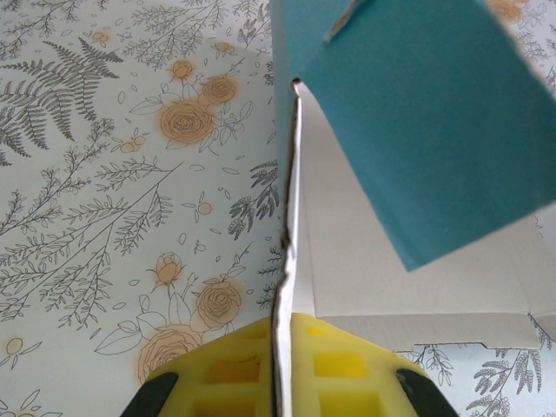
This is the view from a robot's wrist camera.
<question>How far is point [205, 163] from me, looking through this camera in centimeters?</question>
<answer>about 25.0 centimeters</answer>
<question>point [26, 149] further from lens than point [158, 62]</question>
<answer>nope</answer>
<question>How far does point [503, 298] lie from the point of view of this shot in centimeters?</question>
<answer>about 22.7 centimeters</answer>
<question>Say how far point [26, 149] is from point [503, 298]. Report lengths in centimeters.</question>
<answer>about 35.1 centimeters</answer>
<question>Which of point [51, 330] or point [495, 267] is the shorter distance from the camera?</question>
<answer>point [51, 330]</answer>
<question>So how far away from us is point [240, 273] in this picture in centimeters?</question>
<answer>about 21.8 centimeters</answer>
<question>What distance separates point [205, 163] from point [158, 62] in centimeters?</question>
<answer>about 11.2 centimeters</answer>
